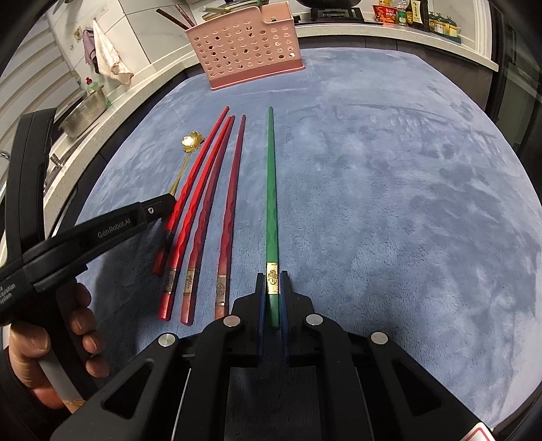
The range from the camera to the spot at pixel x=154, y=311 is 13.5 cm.
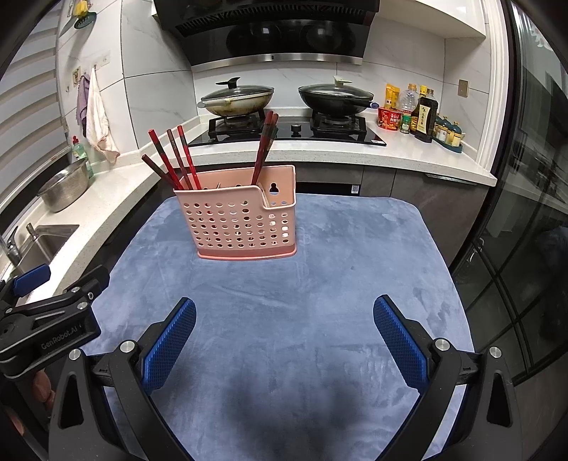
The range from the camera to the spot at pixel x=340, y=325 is 28.8 cm.
